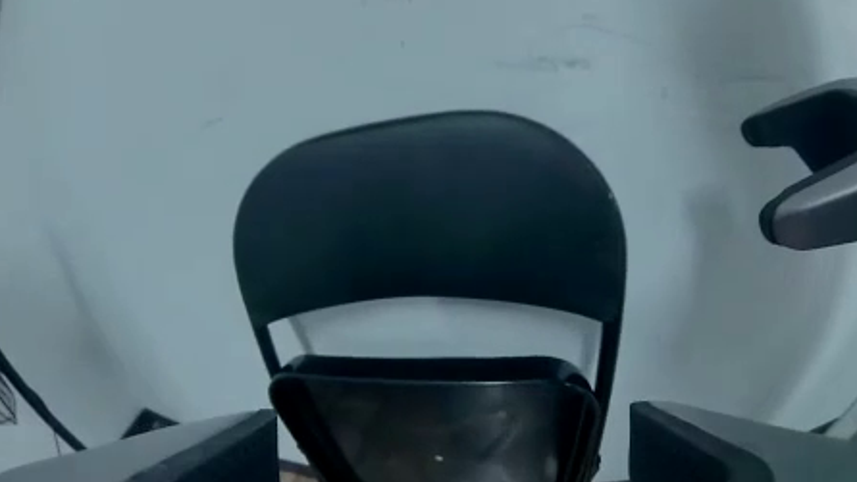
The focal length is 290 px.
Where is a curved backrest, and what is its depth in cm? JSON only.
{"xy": [468, 205], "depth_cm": 26.4}
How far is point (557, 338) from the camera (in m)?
0.387
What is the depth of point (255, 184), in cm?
28.3
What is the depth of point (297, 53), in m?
0.240
